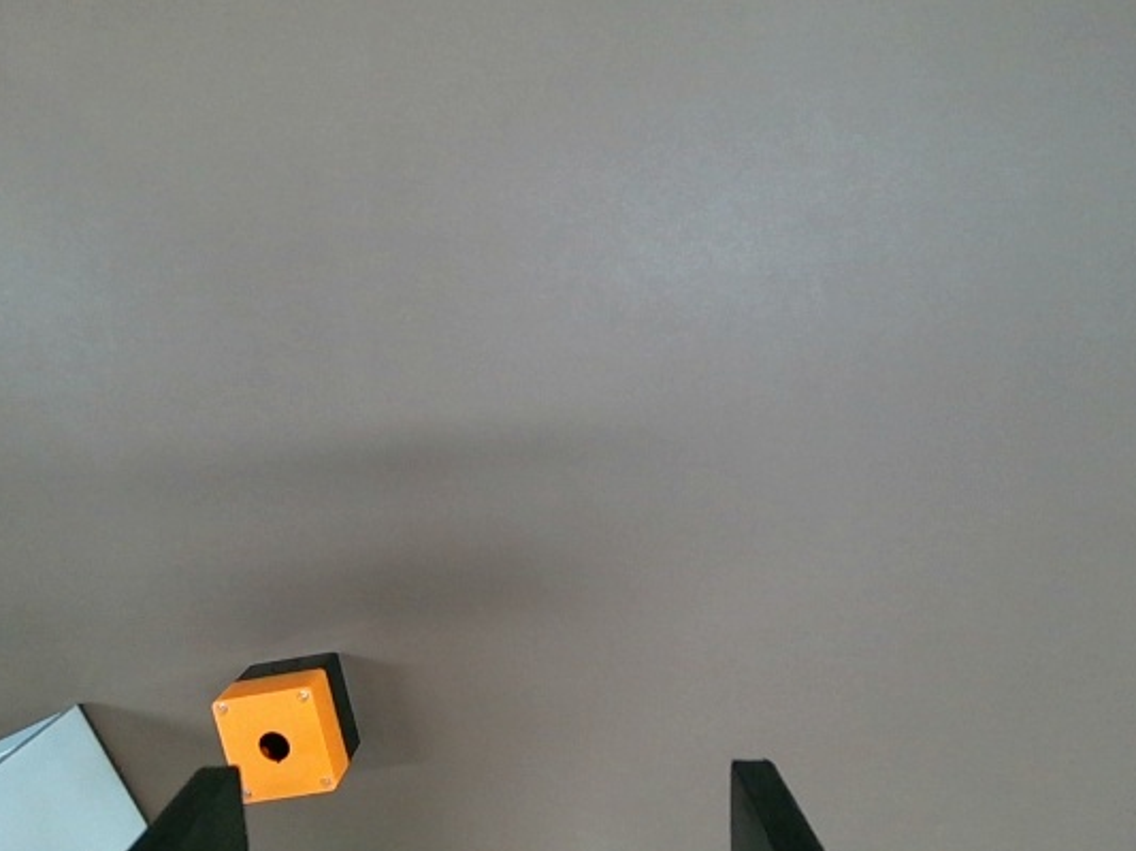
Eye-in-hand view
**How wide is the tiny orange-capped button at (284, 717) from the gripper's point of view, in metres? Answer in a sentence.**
Width-wise, the tiny orange-capped button at (284, 717) comes in at 0.092m.

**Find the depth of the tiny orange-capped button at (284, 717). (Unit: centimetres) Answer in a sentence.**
The tiny orange-capped button at (284, 717) sits 55.8cm from the camera.

